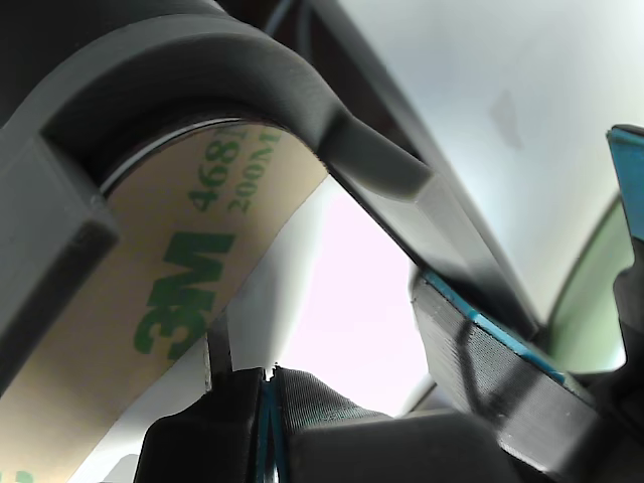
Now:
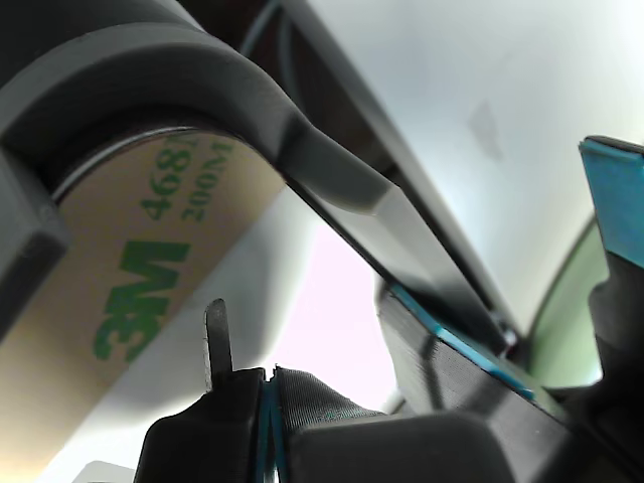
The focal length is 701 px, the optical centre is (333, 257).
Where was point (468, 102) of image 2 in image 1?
[489, 92]
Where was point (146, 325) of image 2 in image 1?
[189, 318]
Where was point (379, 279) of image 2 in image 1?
[413, 266]
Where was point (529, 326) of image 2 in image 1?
[548, 314]
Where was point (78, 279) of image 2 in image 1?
[124, 271]
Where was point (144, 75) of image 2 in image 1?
[190, 67]
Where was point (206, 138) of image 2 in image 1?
[254, 129]
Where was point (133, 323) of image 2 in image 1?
[177, 315]
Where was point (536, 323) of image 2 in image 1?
[555, 311]
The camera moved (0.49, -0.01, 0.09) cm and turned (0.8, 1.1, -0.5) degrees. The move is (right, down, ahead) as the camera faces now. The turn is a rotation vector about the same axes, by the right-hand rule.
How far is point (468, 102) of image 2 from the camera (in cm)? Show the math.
Same point in image 1: (489, 92)
Lens distortion: too large to triangulate
Depth ~ 31.1 cm
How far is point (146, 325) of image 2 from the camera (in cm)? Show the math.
Same point in image 1: (189, 318)
Lens distortion: too large to triangulate
Depth ~ 10.9 cm
